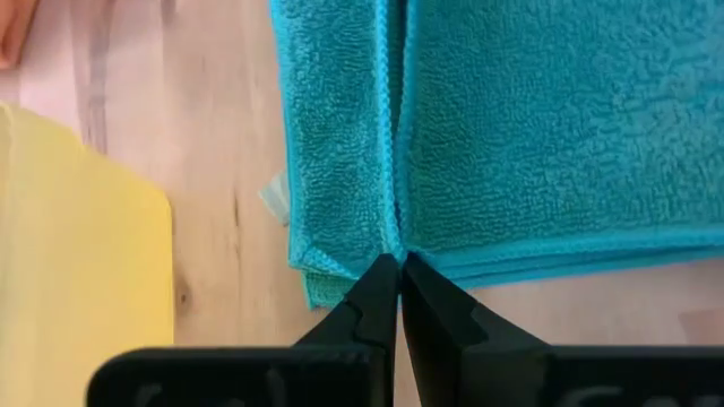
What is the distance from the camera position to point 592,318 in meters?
0.117

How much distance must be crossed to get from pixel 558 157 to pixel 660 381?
9.5 centimetres

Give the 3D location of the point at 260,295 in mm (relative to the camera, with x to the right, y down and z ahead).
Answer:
(-41, 34, 142)

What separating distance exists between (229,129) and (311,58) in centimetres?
5.1

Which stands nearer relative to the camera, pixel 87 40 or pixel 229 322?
pixel 229 322

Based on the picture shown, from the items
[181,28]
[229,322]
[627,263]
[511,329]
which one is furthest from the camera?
[181,28]

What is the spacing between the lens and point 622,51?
0.118 metres

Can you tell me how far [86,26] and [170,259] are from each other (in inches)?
5.65

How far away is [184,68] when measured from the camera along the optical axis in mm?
174

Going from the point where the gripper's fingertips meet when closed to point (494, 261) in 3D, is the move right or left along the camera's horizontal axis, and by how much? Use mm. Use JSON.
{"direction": "right", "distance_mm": 32}

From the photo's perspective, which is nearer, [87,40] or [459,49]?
[459,49]

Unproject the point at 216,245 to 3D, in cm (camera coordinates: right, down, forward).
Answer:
(-6.1, 1.6, 15.1)

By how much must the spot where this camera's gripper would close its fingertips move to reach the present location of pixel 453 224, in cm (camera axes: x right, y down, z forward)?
(1.9, -1.3, 1.1)

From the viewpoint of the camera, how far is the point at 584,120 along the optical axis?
0.117 m

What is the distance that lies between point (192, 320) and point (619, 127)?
0.169 metres

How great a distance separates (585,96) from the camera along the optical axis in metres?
0.118

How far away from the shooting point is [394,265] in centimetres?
9.8

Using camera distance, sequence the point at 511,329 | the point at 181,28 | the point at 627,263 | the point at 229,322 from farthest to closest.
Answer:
the point at 181,28, the point at 229,322, the point at 627,263, the point at 511,329

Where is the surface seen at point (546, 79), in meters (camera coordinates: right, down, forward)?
(0.061, -0.043, 0.122)

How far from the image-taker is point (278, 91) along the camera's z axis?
160 millimetres

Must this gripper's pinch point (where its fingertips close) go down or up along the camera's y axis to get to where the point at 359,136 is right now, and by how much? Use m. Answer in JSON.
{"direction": "up", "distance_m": 0.045}

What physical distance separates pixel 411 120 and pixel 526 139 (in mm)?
39

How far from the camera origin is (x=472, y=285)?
0.125 meters

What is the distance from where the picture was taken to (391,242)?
0.402ft

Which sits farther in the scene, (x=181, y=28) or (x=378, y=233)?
(x=181, y=28)

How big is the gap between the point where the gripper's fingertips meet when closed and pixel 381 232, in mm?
20

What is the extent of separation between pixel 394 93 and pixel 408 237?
0.170ft
